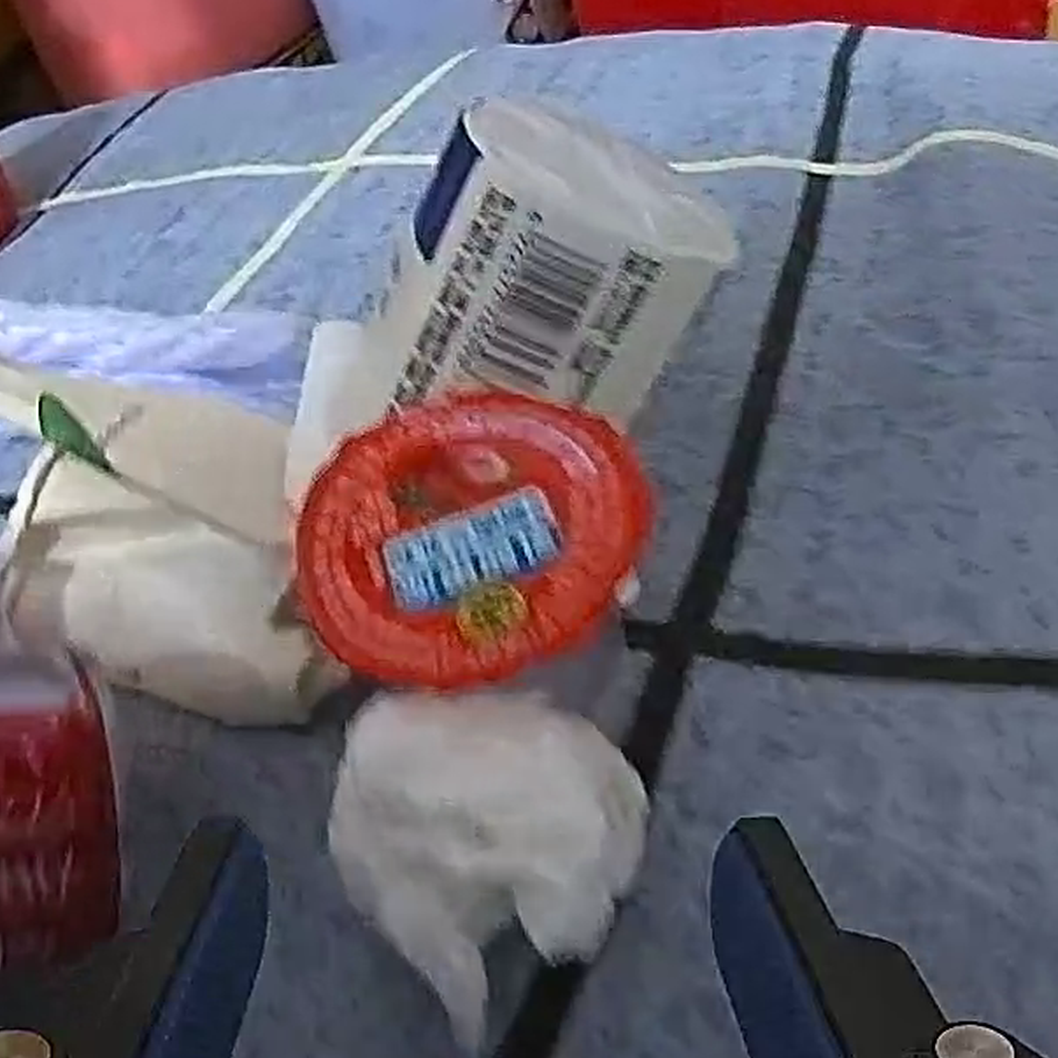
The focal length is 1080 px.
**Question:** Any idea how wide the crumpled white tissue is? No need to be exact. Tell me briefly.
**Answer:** Somewhere near 4 cm.

